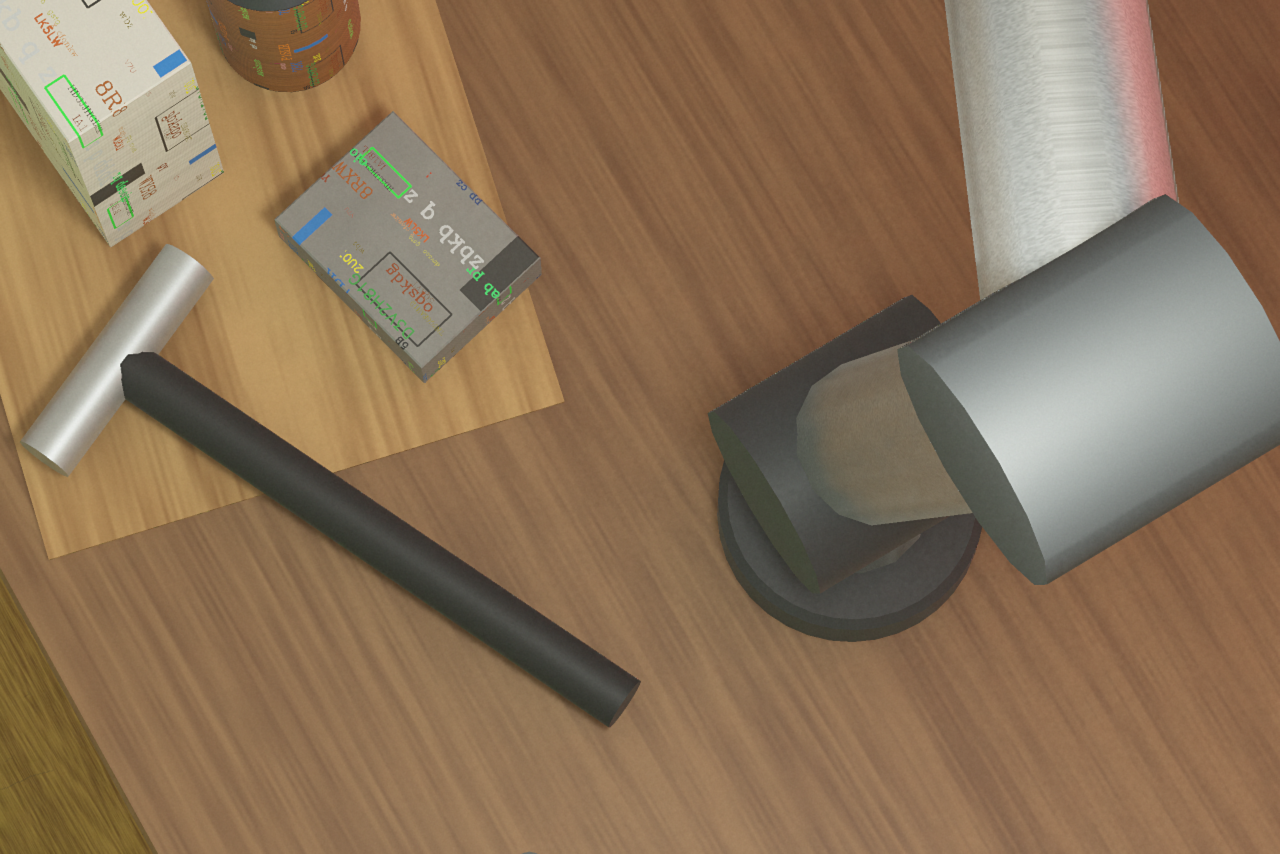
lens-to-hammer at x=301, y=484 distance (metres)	2.06
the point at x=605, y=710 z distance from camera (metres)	2.04
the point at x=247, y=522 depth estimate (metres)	2.08
